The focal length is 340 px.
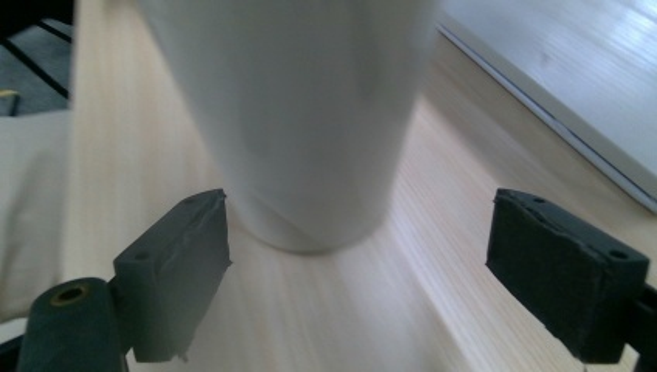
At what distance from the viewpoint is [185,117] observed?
0.221 metres

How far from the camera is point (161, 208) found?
17.8 cm

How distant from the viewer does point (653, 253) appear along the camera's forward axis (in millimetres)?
157

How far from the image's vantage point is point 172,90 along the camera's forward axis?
23.7 cm

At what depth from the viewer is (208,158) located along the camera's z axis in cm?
19.9
